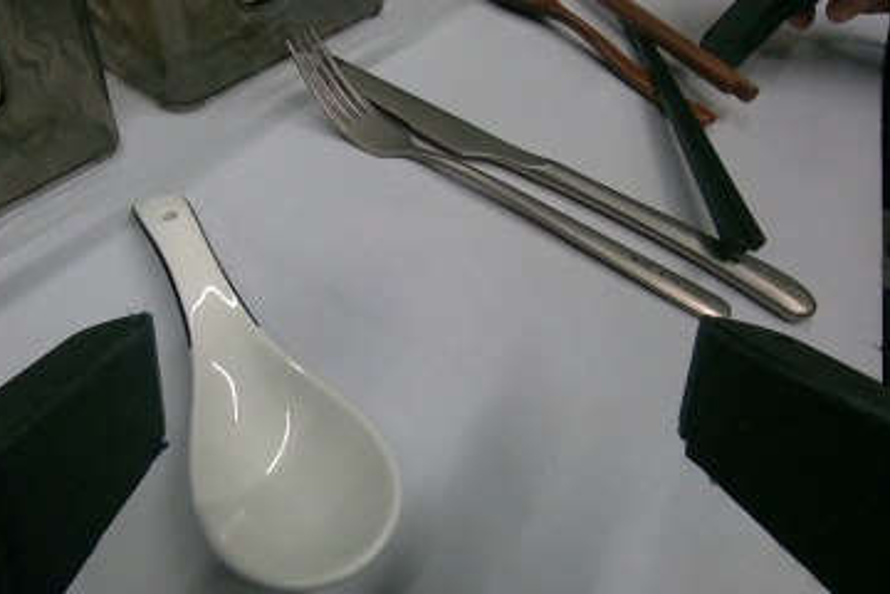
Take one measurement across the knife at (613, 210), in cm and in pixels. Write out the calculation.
Real size ≈ 20.0 cm
Edges: (349, 78), (813, 310)
Apparent size = sqrt((813 - 349)^2 + (310 - 78)^2) = 519 px
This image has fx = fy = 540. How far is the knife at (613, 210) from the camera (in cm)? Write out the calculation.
Depth = focal length * real size / apparent size = 540 * 20.0 / 519 = 20.8 cm
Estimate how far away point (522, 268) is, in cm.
18.8
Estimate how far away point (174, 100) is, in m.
0.211
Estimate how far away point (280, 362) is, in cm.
13.9
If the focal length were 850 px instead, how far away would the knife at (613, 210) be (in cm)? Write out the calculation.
Depth = focal length * real size / apparent size = 850 * 20.0 / 519 = 32.8 cm
